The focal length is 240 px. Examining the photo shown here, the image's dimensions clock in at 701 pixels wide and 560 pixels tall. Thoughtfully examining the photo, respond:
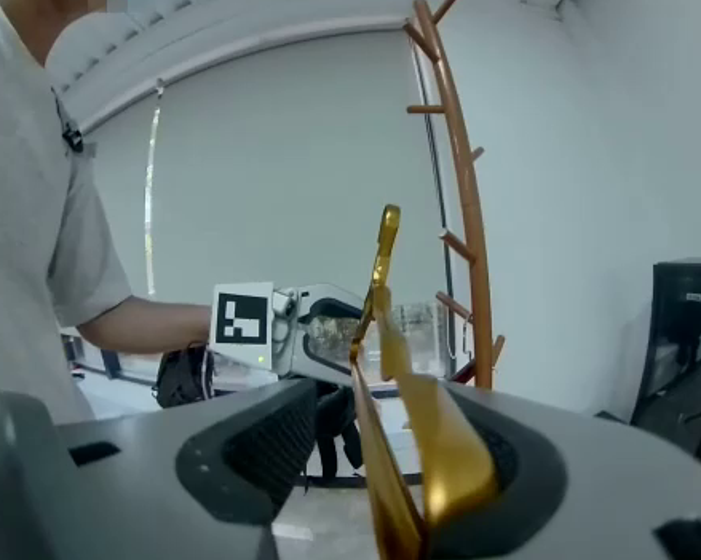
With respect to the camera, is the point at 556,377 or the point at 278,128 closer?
the point at 556,377

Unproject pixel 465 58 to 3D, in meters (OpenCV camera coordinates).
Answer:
(0.543, -1.073, 0.826)

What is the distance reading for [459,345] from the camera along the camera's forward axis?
1155 millimetres

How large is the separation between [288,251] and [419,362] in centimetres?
106.7

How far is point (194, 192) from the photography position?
1261 mm

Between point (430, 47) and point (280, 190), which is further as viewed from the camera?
point (280, 190)

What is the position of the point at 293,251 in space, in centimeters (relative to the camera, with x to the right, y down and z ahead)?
(-29.5, -14.6, 121.7)

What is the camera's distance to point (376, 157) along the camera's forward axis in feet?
3.711

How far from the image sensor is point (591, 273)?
0.838 meters

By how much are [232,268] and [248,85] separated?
1.125 m

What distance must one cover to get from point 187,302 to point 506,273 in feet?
5.546

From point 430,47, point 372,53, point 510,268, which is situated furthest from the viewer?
point 372,53

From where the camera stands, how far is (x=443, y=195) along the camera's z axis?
3.610 ft

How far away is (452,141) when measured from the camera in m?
0.359

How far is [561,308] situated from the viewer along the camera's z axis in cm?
87.1

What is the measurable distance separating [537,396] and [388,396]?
29.89 inches

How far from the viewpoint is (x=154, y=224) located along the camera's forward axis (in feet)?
4.302

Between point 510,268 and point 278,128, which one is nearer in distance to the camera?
point 510,268

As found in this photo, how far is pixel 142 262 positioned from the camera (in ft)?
4.399

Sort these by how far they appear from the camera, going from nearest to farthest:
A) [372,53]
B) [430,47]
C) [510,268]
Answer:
[430,47] < [510,268] < [372,53]

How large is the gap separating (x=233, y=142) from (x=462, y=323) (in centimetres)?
159.4

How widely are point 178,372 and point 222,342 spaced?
1.355 m

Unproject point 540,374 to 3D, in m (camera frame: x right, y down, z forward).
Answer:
(0.877, 0.454, 0.906)
